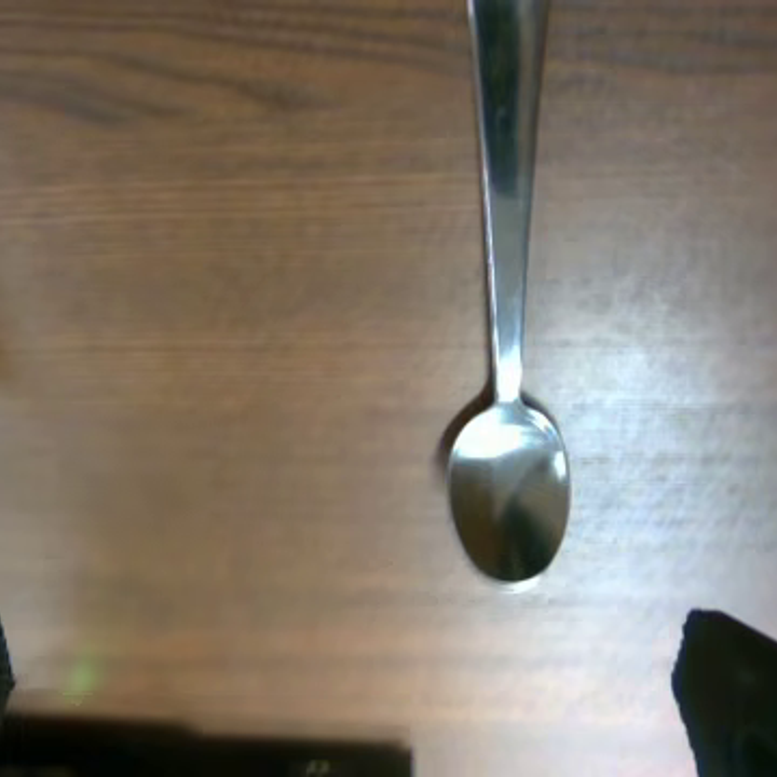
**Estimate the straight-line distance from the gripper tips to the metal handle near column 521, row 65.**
Looks like 14.7 cm.

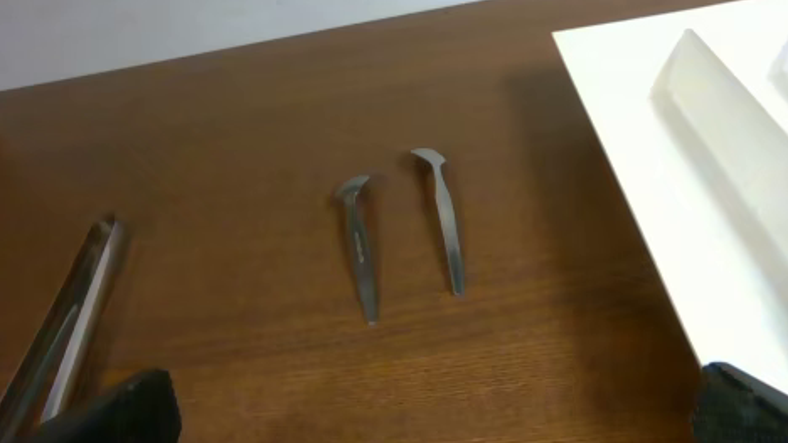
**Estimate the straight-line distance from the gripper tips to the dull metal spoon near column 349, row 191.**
Looks like 28.9 cm.

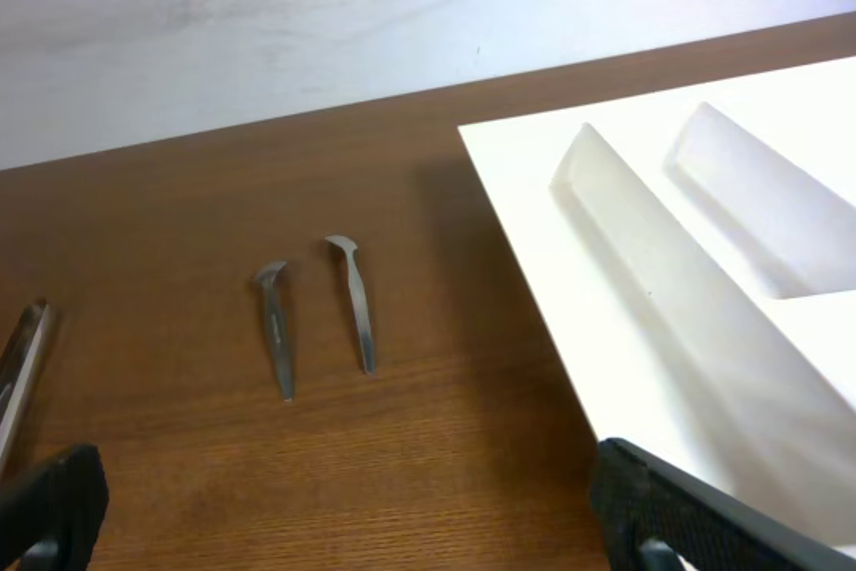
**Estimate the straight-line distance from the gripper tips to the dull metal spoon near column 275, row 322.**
Looks like 24.7 cm.

